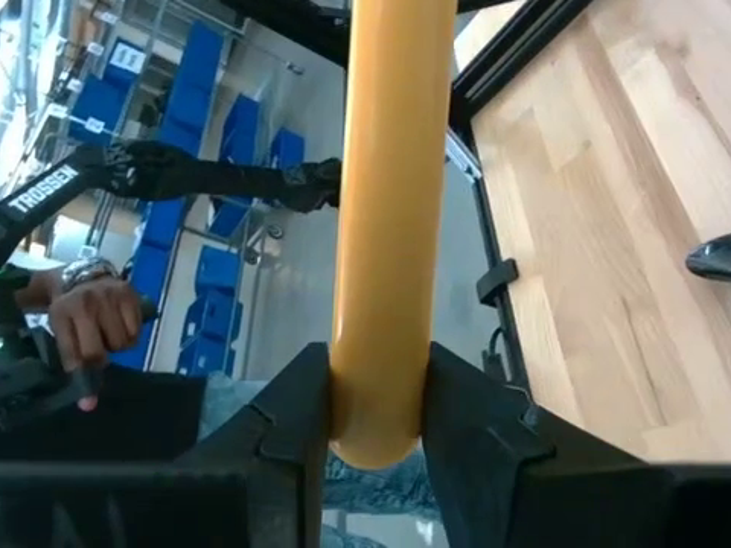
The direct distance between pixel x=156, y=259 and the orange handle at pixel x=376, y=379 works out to 11.6 feet.
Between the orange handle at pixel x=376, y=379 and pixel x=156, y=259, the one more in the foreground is the orange handle at pixel x=376, y=379.
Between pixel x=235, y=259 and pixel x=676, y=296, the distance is 11.7 feet.
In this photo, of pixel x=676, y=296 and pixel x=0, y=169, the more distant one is pixel x=0, y=169.
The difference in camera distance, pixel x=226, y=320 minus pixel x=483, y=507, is 11.2 feet.
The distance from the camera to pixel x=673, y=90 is 1.5 feet.
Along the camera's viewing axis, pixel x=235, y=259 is 12.3 feet out.
